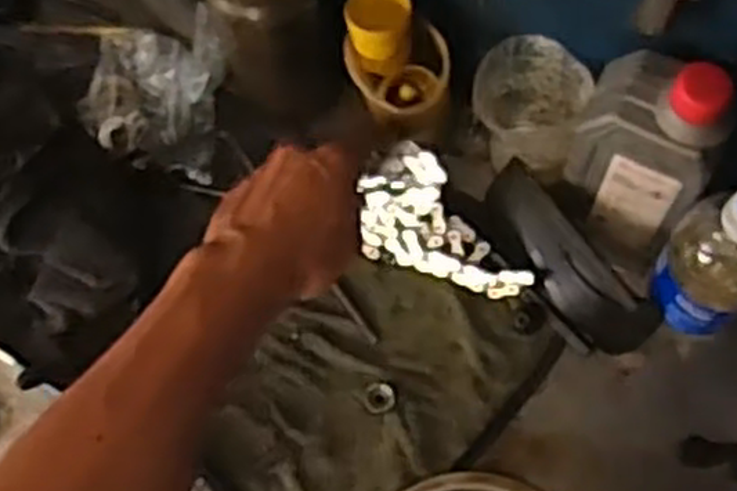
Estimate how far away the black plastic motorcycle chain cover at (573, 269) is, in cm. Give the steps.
Edges: (490, 185), (643, 346)
Actual size ≈ 14.1 cm
Apparent size = √((643 − 490)² + (346 − 185)²) = 222 px
Focal length ≈ 1010 px
Distance = focal length × actual size ÷ apparent size = 1010 × 14.1 ÷ 222 = 64.1 cm
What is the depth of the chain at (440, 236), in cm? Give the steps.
Edges: (393, 147), (519, 299)
Actual size ≈ 12.5 cm
Apparent size = √((519 − 393)² + (299 − 147)²) = 197 px
Distance = focal length × actual size ÷ apparent size = 1010 × 12.5 ÷ 197 = 64.1 cm
